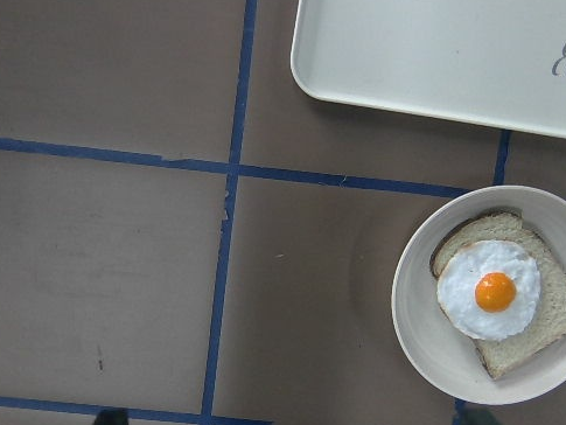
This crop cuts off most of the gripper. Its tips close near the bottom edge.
1. What is the current distance between the fingertips and the bread? Use inches. No need to be exact. Format: JSON
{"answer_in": 17}
